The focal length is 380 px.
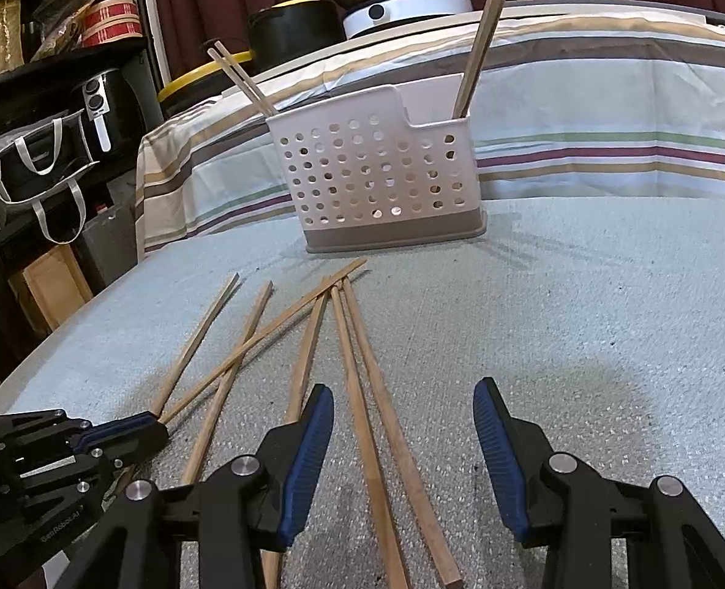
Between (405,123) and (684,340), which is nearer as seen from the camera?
(684,340)

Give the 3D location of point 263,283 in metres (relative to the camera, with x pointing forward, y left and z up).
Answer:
(0.345, 0.093, 0.010)

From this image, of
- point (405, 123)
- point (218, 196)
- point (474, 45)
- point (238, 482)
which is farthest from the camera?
point (218, 196)

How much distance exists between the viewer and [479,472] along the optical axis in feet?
0.428

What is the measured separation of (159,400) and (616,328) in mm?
292

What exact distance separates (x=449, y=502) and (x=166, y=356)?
25.3cm

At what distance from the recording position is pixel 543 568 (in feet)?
0.288

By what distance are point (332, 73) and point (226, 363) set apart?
0.446 metres

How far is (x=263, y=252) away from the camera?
0.420 meters

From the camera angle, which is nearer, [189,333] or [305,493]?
[305,493]

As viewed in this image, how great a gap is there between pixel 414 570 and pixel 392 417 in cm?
7.4

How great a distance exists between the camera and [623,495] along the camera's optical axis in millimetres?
62

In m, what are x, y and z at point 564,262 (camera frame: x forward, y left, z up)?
(0.240, -0.144, 0.023)

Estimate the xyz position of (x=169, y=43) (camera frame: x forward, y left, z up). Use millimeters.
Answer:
(972, 709, 877)

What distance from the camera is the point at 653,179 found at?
357 millimetres

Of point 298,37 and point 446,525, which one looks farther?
point 298,37

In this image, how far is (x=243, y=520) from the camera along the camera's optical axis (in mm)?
62

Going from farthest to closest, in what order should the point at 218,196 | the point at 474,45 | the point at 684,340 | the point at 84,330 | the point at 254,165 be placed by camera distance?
the point at 218,196 → the point at 254,165 → the point at 84,330 → the point at 474,45 → the point at 684,340

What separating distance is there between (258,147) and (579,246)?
0.535m

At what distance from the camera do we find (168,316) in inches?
13.71

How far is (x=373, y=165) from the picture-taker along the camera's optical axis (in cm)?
31.1

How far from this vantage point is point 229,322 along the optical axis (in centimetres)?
29.9

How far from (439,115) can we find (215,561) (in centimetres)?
36.1
